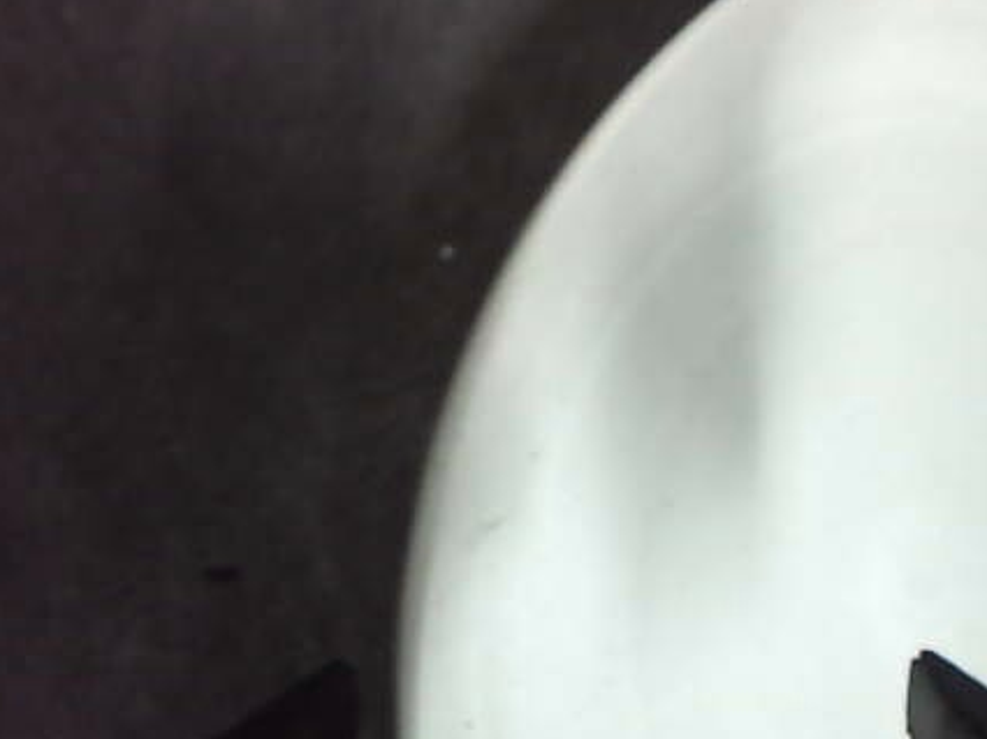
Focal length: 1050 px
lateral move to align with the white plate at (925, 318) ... 48 millimeters to the right
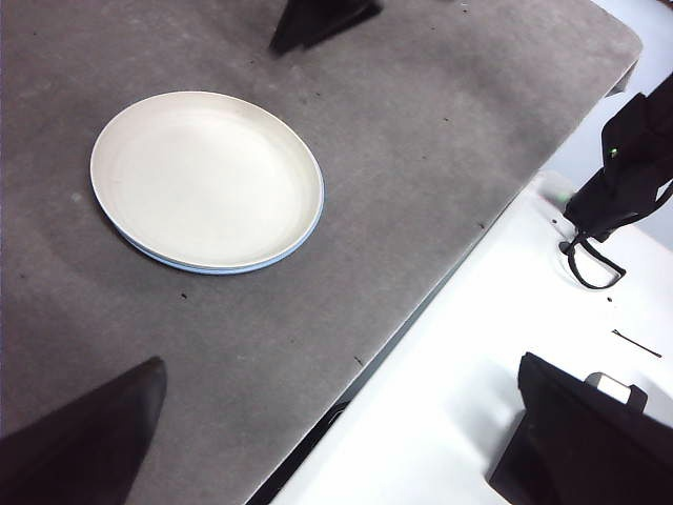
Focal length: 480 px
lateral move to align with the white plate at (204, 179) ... 137 millimeters to the left
